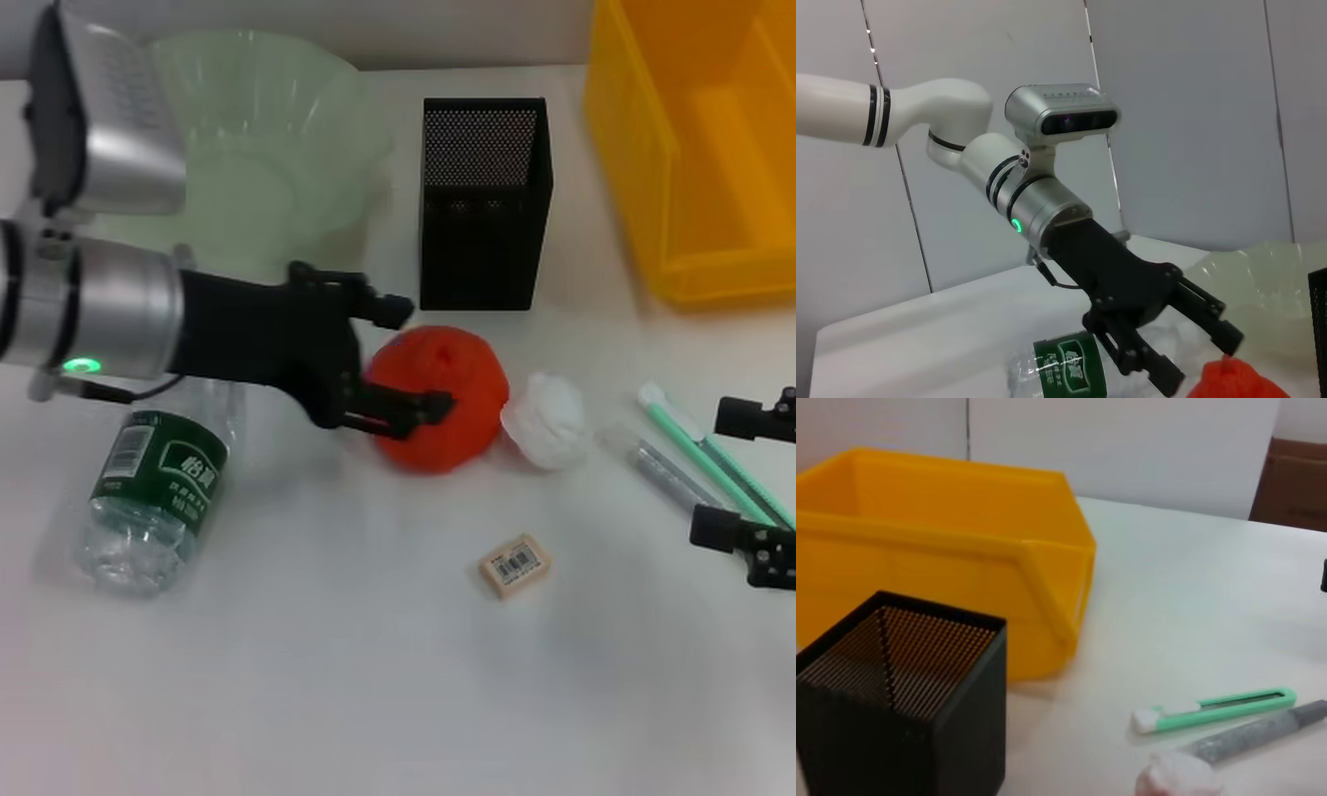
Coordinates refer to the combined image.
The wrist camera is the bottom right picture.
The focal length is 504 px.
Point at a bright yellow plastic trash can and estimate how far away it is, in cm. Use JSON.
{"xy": [953, 554], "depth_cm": 30.8}
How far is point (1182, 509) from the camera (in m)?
0.712
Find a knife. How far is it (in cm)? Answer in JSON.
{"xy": [1215, 710], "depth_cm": 34.7}
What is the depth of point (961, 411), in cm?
68.4
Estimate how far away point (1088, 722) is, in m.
0.339
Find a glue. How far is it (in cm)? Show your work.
Location: (1261, 732)
Edge pixels: (1254, 722), (1262, 746)
Size in pixels = √((1262 - 1254)² + (746 - 722)²) = 25 px
Actual size ≈ 1.6 cm
Distance from the camera = focal length · actual size / size in pixels = 504 · 1.6 / 25 = 32.3 cm
